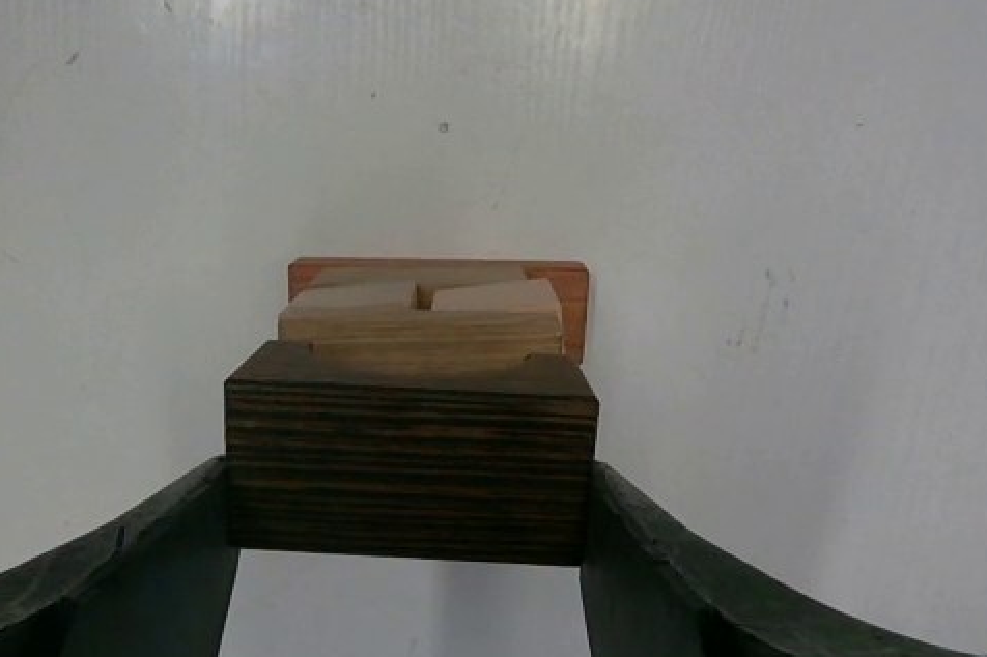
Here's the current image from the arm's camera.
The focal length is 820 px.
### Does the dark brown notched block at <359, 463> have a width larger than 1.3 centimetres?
yes

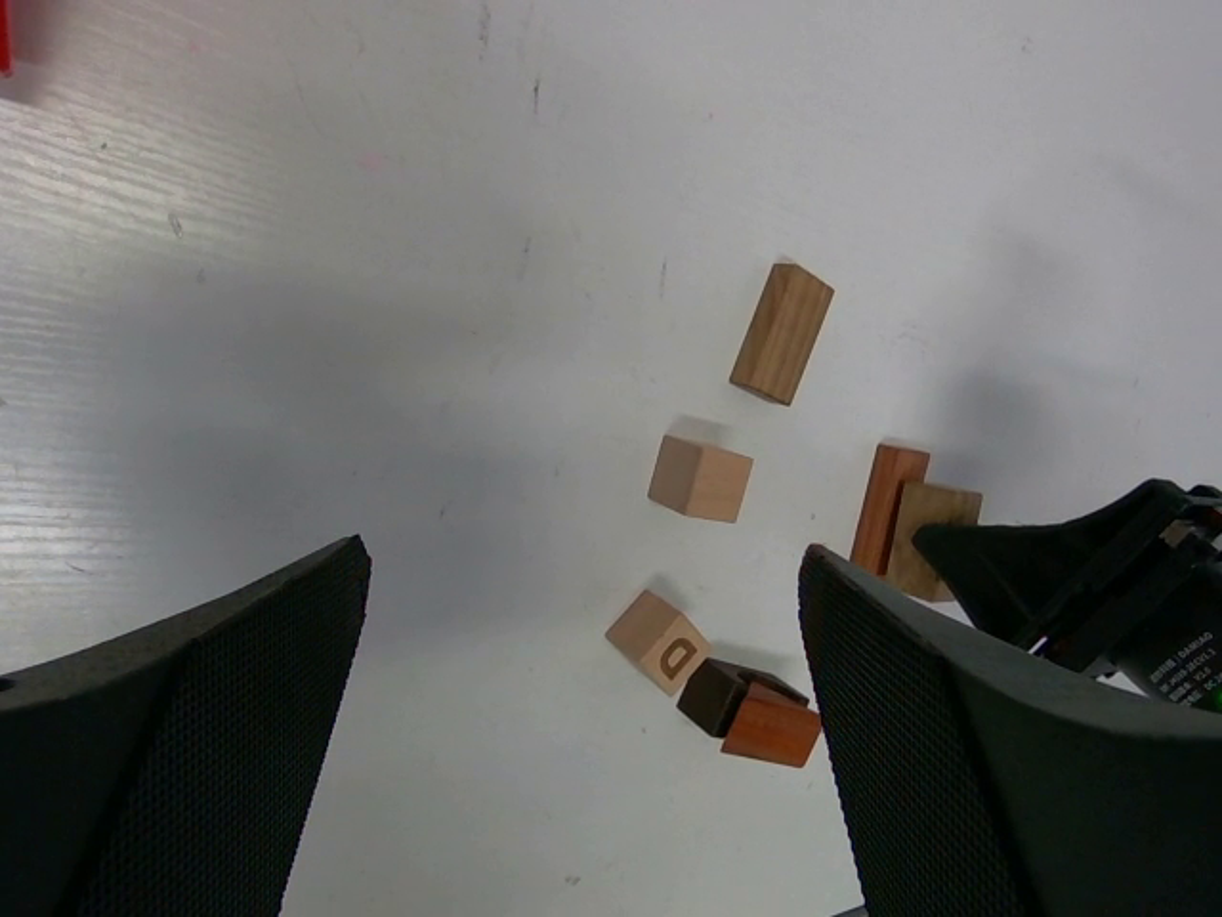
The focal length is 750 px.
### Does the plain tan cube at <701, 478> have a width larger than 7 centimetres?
no

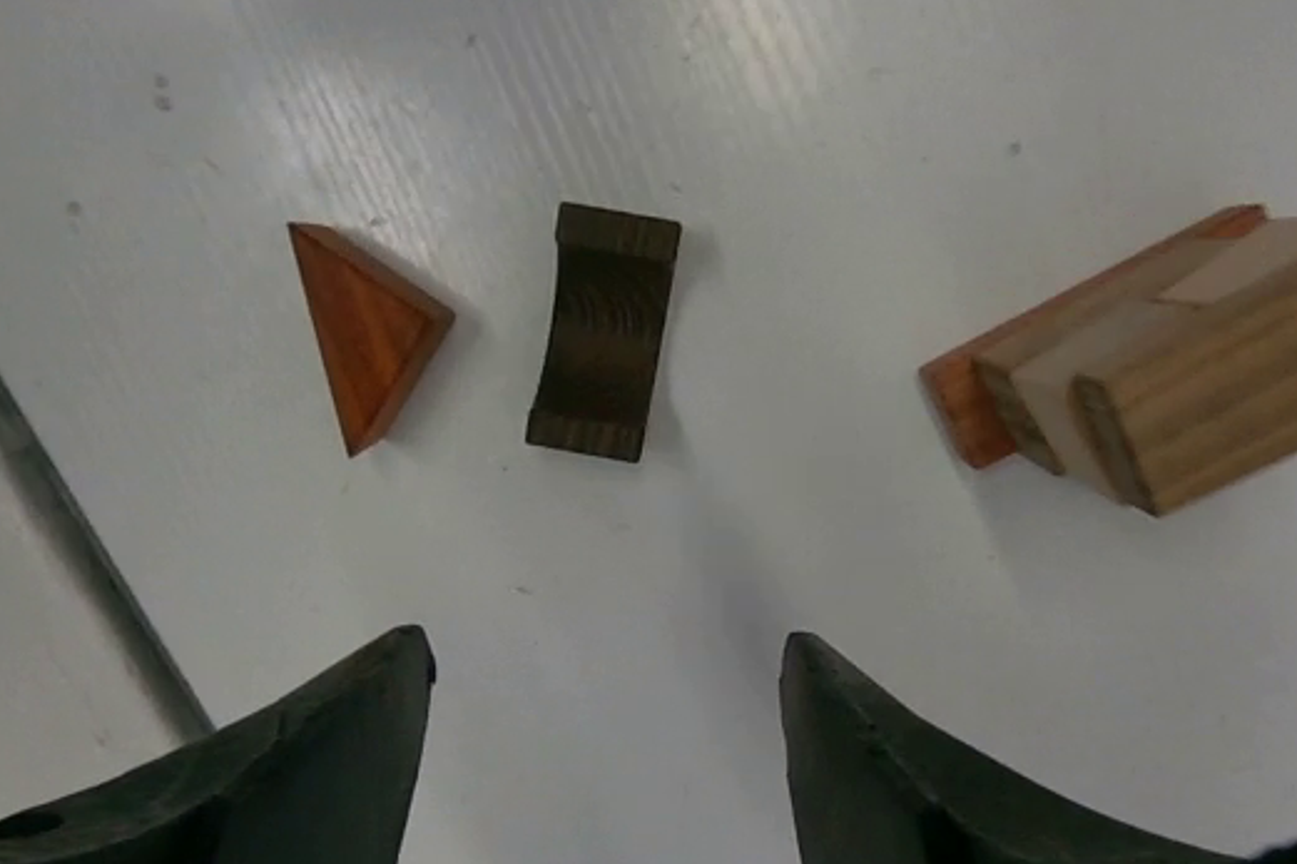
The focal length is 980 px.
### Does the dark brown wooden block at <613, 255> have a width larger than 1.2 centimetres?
yes

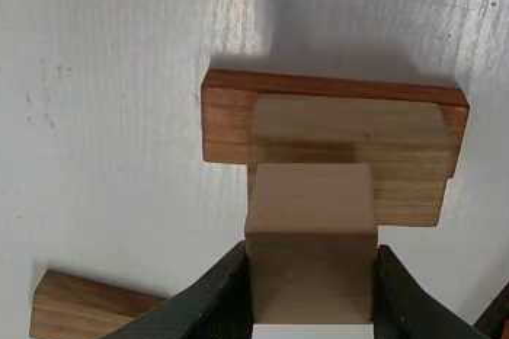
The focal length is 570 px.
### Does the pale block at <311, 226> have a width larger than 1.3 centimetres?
yes

